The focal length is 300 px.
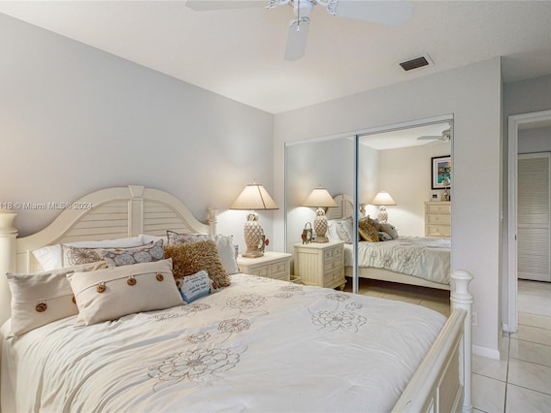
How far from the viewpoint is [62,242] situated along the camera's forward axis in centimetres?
208

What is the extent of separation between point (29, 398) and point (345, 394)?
1.31m

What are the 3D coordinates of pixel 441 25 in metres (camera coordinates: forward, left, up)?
(2.02, -1.12, 1.22)

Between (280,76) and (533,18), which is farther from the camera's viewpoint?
(280,76)

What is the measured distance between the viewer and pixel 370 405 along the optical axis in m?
0.86

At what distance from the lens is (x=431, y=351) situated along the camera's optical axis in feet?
3.85

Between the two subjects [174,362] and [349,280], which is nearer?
[174,362]

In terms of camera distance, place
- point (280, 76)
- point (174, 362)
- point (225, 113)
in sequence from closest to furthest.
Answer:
point (174, 362), point (280, 76), point (225, 113)

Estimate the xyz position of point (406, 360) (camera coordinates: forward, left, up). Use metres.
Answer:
(1.12, -0.49, -0.57)

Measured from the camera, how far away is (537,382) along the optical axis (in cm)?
210

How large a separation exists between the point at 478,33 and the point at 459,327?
199 cm

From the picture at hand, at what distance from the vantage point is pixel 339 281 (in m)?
3.38

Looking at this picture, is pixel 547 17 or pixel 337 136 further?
pixel 337 136

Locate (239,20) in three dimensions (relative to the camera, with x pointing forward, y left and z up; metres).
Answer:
(1.99, 0.24, 1.23)

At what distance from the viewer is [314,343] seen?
1.23 metres

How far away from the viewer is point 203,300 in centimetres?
186

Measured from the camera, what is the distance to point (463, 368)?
5.20ft

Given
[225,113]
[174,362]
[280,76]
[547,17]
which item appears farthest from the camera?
[225,113]

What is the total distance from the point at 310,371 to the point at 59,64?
2.54 m

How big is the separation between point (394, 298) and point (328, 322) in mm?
1894

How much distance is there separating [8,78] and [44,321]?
157cm

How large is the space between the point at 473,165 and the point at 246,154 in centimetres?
231

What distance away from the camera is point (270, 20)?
1988 mm
